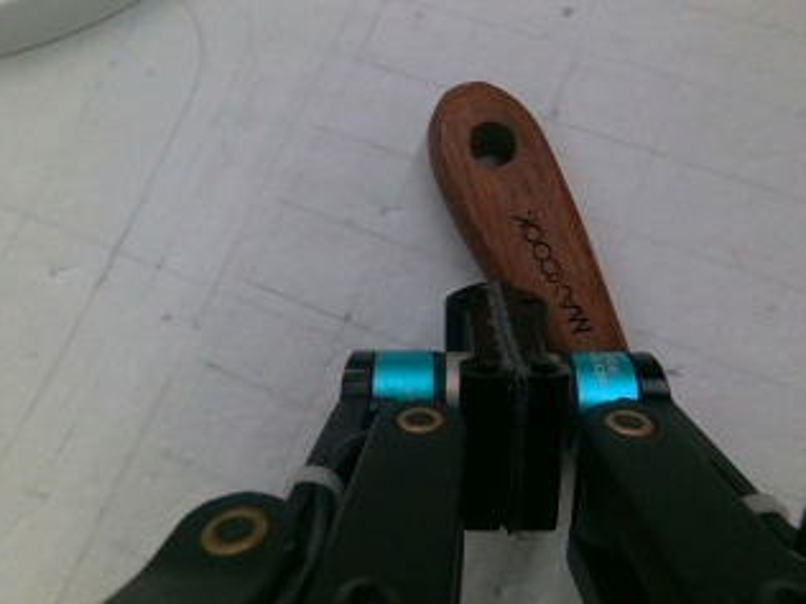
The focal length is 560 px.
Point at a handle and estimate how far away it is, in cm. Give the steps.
Pixel: (498, 174)
Edge pixels: (471, 249), (572, 204)
Apparent size = √((572 - 471)² + (249 - 204)²) = 111 px
Physical size ≈ 2.2 cm
Distance from the camera = focal length × physical size / apparent size = 560 × 2.2 / 111 = 11.1 cm
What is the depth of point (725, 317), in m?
0.110
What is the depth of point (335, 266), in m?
0.118
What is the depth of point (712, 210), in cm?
11.5
